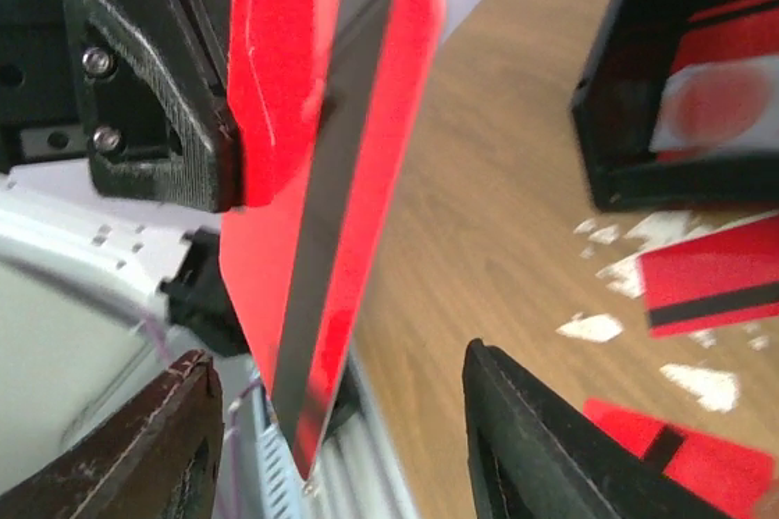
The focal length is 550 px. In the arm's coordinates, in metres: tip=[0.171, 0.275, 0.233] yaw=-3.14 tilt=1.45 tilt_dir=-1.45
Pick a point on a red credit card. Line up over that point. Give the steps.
Red credit card: pixel (335, 21)
Spot straight below the gripper: (343, 378)
Gap right in the image ≈ 0.044 m
Gap up in the image ≈ 0.003 m
Image right, in the arm's axes = (cos(yaw), sin(yaw)) = (cos(-3.14), sin(-3.14)) = (-1.000, -0.002)
Image up, in the arm's axes = (-sin(yaw), cos(yaw)) = (0.002, -1.000)
Move = gap right × image right + gap up × image up = 0.044 × (-1.000, -0.002) + 0.003 × (0.002, -1.000) = (-0.044, -0.003) m
Goal = tip + move = (0.171, 0.275) + (-0.044, -0.003) = (0.127, 0.272) m
Length of the move = √((-0.044)² + (-0.003)²) = 0.044 m
Already lined up (within 0.02 m)? 0.044 ≥ 0.02, so no
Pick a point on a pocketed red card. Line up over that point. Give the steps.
Pocketed red card: pixel (719, 278)
Spot straight below the gripper: (343, 378)
Gap right in the image ≈ 0.057 m
Gap up in the image ≈ 0.140 m
Image right, in the arm's axes = (cos(yaw), sin(yaw)) = (cos(-3.14), sin(-3.14)) = (-1.000, -0.002)
Image up, in the arm's axes = (-sin(yaw), cos(yaw)) = (0.002, -1.000)
Move = gap right × image right + gap up × image up = 0.057 × (-1.000, -0.002) + 0.140 × (0.002, -1.000) = (-0.057, -0.140) m
Goal = tip + move = (0.171, 0.275) + (-0.057, -0.140) = (0.114, 0.135) m
Length of the move = √((-0.057)² + (-0.140)²) = 0.151 m
Already lined up (within 0.02 m)? 0.151 ≥ 0.02, so no
